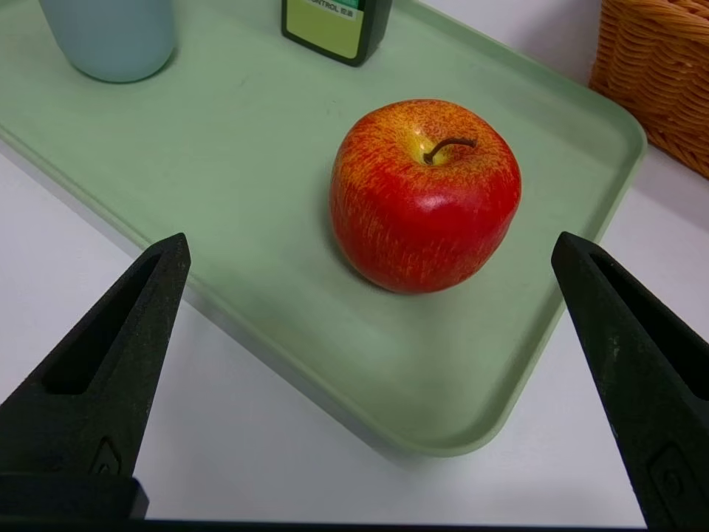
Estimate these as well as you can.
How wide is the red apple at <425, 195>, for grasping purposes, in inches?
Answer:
2.8 in.
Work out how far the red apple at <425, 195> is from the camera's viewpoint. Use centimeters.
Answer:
17.0 cm.
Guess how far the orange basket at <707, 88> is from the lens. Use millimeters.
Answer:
257 mm.
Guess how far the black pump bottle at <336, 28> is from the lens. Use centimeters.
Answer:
29.3 cm.
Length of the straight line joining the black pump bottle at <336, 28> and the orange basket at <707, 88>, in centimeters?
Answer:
21.0 cm.
